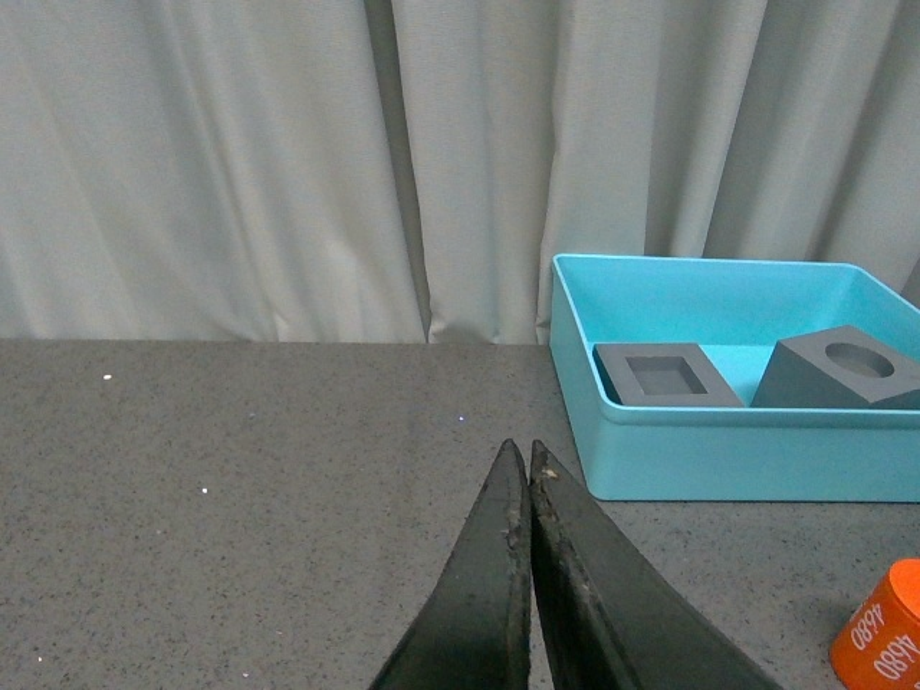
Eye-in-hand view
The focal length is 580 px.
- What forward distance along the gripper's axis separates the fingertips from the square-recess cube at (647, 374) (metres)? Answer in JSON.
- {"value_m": 0.314}
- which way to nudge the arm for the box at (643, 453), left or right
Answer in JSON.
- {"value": "right"}
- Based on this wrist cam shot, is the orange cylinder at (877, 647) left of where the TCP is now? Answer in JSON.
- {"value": false}
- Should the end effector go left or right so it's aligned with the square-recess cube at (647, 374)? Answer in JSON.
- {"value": "right"}
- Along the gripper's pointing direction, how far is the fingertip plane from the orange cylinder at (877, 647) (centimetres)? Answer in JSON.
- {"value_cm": 11.1}
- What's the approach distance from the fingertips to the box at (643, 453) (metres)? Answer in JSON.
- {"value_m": 0.237}
